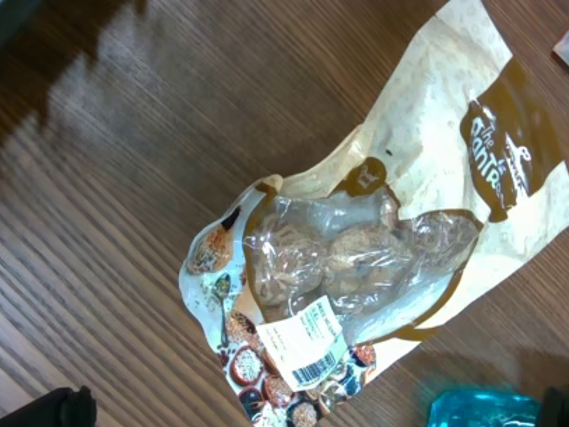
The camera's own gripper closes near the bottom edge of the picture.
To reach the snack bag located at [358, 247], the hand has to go right.
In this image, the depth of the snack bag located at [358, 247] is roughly 21.7cm.
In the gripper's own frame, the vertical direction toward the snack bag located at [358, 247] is down.
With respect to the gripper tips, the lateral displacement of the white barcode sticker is 0.4cm left.
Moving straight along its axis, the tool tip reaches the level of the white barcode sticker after 11.0cm.
